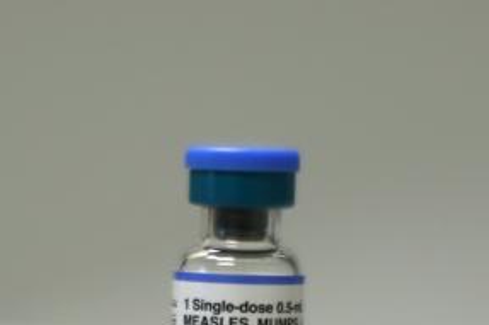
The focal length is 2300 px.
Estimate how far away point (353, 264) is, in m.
0.445
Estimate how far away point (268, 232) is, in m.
0.296
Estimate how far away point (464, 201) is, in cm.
45.0
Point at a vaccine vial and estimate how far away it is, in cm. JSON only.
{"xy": [237, 317], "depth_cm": 29.2}
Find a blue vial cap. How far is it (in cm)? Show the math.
Pixel: (242, 176)
Edges: (189, 174), (293, 177)
Apparent size = √((293 − 189)² + (177 − 174)²) = 104 px
Physical size ≈ 1.3 cm
Distance from the camera = focal length × physical size ÷ apparent size = 2300 × 1.3 ÷ 104 = 28.8 cm
